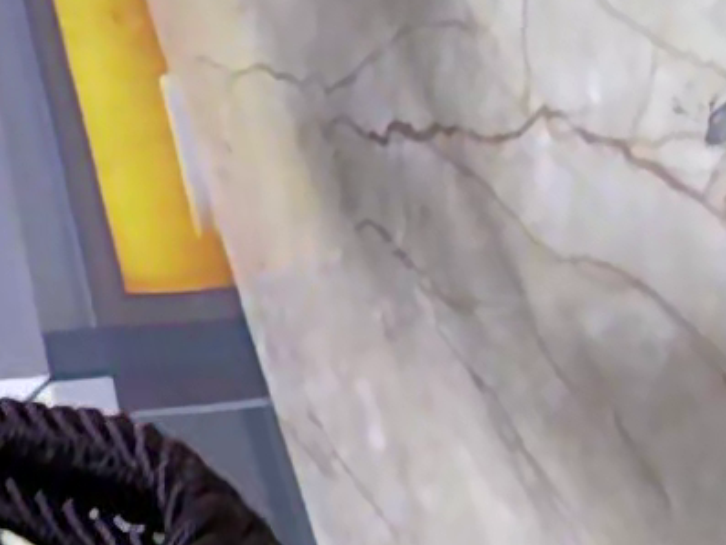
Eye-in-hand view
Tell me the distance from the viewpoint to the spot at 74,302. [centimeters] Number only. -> 52.6
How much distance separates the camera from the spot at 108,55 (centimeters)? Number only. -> 63.9
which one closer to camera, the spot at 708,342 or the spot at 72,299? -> spot at 708,342
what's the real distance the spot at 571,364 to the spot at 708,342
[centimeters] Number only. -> 4.9
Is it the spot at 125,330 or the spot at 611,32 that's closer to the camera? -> spot at 611,32
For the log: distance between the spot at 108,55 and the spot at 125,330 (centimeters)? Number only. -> 20.3
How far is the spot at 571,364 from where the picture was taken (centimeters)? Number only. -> 27.4
